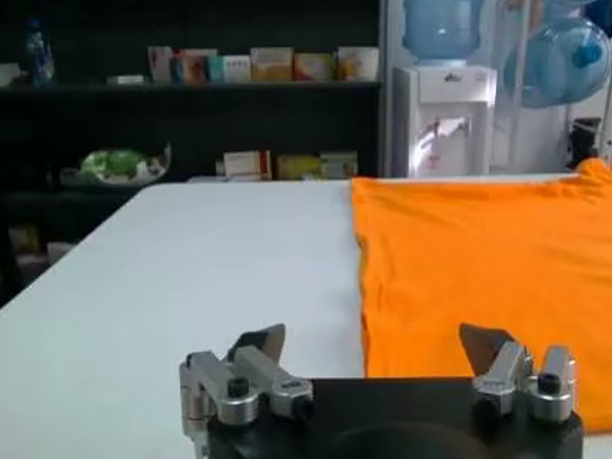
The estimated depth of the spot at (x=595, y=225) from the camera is 0.47 meters.
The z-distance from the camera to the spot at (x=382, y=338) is 0.32 meters.
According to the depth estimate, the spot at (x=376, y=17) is 1.72 meters from the camera.
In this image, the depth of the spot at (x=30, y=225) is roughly 2.05 meters.
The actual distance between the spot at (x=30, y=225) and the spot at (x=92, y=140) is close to 0.46 meters.
